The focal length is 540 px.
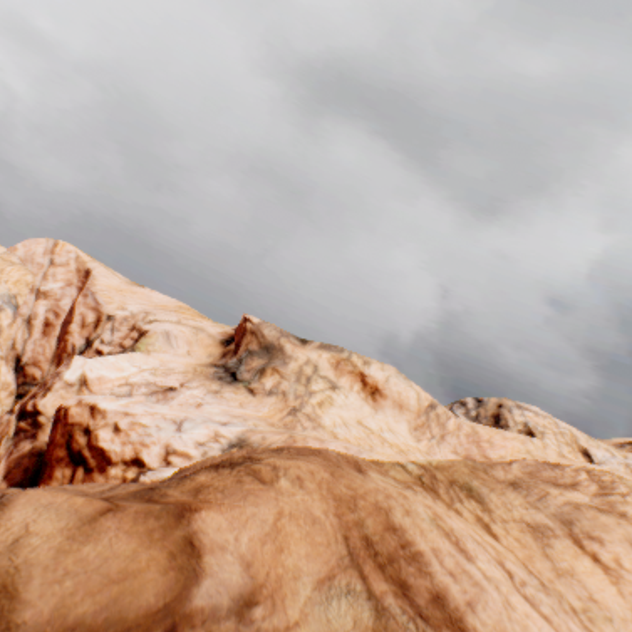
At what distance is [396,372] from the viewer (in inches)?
1612

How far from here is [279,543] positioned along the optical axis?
5.87m

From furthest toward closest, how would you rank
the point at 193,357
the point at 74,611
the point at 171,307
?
the point at 171,307
the point at 193,357
the point at 74,611

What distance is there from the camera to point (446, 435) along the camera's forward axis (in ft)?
129

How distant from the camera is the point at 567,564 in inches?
343

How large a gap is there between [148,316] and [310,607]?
3859 cm

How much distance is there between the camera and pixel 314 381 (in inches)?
1467

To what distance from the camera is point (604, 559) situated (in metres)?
8.82

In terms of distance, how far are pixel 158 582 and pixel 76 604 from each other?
0.62 meters

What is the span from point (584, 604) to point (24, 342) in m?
45.2

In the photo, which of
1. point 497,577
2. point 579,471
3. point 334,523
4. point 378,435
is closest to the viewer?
point 334,523

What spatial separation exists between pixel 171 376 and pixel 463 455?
19.9 metres

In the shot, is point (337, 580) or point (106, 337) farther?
point (106, 337)

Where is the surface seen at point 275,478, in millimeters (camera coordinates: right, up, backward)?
(-546, -2015, -7169)

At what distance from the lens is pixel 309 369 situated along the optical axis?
3820cm

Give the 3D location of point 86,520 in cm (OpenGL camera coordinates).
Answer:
(-209, -181, -502)

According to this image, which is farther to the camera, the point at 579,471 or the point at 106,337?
the point at 106,337

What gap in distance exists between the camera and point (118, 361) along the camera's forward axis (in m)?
35.4

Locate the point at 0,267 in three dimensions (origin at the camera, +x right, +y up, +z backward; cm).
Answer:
(-2760, 427, -4493)

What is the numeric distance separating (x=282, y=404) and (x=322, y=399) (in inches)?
120

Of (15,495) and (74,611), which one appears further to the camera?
(15,495)

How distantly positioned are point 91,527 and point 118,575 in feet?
2.15

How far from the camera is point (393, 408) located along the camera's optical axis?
1525 inches
